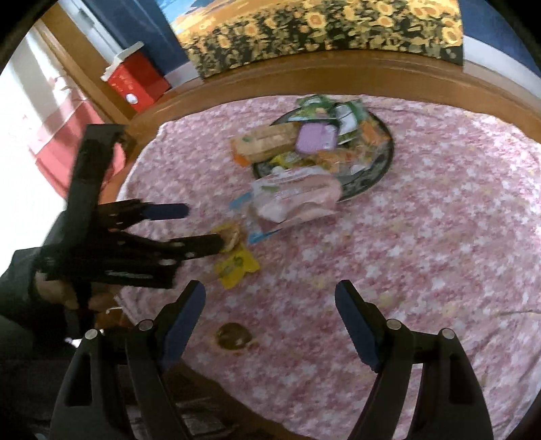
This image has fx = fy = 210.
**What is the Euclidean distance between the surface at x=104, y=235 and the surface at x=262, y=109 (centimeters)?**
I get 30 cm.

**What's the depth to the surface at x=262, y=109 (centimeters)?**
Roughly 31 cm from the viewpoint.

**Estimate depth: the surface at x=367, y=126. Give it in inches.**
7 in or so.

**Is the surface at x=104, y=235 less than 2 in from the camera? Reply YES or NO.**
NO.

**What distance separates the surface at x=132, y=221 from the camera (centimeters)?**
Roughly 18 cm from the viewpoint.

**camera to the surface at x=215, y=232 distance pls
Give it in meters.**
Roughly 0.23 m.

